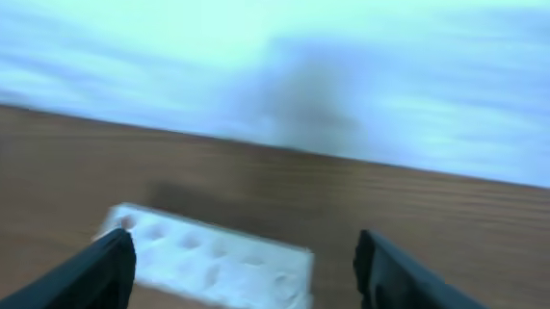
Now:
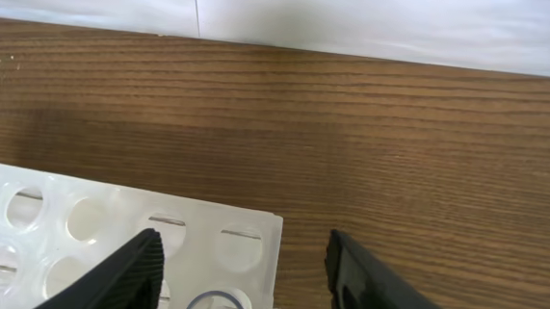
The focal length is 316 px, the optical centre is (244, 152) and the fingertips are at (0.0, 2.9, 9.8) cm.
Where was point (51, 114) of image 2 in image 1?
[170, 187]
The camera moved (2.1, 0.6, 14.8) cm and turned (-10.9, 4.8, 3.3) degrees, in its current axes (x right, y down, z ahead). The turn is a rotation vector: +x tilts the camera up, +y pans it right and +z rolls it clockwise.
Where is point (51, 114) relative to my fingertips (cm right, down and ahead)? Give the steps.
In image 1: (170, 187)
Lens distortion: small
With the camera's turn undone = (170, 187) rotated by (10.9, -4.8, -3.3) degrees = (142, 132)
Disparity in x = 142 - 51 = 91 px
Pixels from centre = 142 - 244 = -102 px
Depth = (focal length · move right - pixels from centre · move ahead) / disparity = (316 · 2.1 - (-102) · 14.8) / 91 = (663.6 - (-1509.6)) / 91 = 2173.2 / 91 = 23.9 cm
Right of the camera ≈ -14.8 cm
Down from the camera ≈ -3.0 cm
Offset = (right, down, depth) - fingertips = (-14.8, -3.0, 23.9) - (0.0, 2.9, 9.8) = (-14.8, -5.9, 14.1) cm
Would closing now pinch that exact spot? no
